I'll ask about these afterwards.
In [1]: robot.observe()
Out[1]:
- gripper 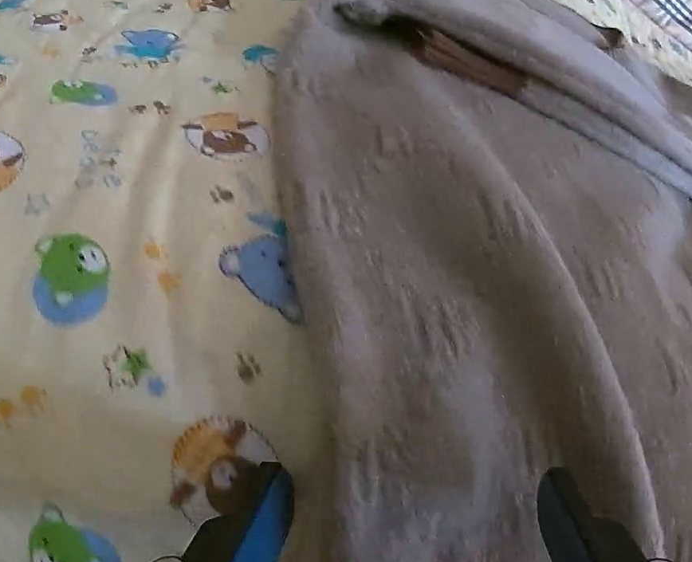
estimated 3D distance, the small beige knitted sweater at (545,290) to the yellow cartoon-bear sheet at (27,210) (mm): 163
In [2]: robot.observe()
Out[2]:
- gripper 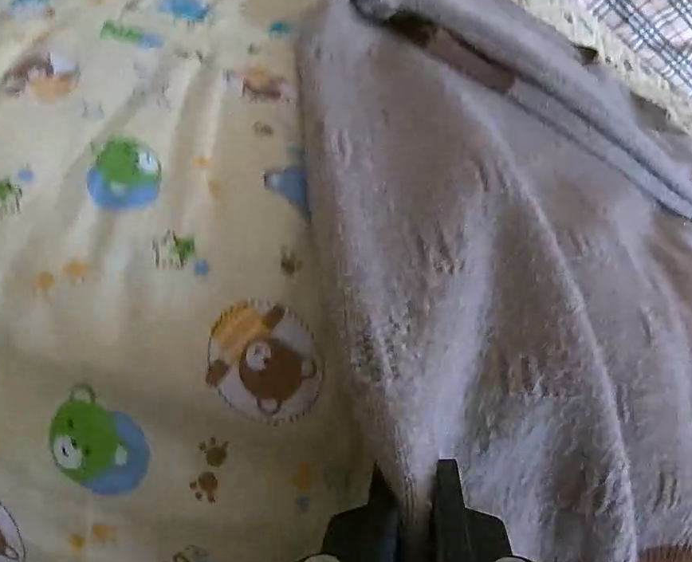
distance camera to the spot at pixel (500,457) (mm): 137
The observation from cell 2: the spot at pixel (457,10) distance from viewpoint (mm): 282
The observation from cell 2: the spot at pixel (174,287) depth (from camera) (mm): 123
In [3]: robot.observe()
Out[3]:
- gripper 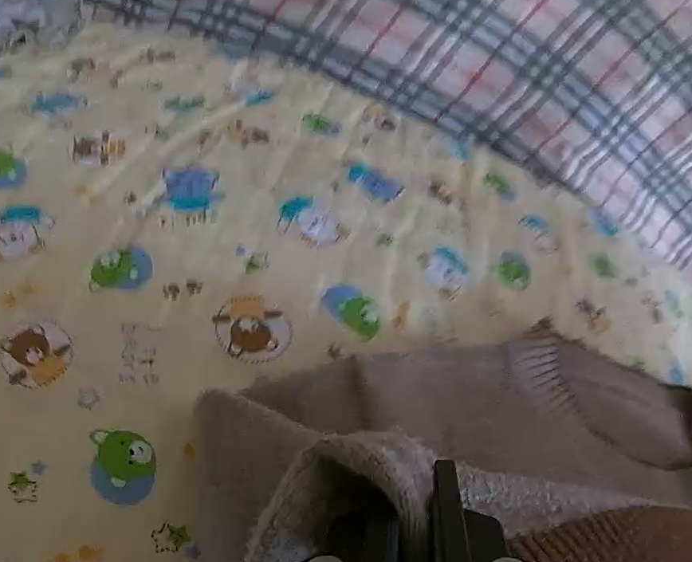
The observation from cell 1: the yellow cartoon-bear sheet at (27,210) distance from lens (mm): 126
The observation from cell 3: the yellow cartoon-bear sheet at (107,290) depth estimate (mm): 183
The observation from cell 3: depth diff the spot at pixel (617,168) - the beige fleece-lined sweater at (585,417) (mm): 139
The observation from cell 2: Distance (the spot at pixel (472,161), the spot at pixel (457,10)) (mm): 152
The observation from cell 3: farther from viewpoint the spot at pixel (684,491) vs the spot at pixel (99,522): spot at pixel (684,491)
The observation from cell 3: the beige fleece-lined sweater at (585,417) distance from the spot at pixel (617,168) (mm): 243
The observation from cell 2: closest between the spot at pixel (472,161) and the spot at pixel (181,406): spot at pixel (181,406)
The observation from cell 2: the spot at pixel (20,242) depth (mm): 110
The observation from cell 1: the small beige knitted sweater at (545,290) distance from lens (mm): 145
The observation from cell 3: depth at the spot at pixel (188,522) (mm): 137
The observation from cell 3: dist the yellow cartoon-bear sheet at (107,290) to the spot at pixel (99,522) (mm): 92
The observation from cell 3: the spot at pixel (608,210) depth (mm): 376
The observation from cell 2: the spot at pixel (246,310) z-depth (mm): 130
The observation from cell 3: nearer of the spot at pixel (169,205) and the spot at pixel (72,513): spot at pixel (72,513)
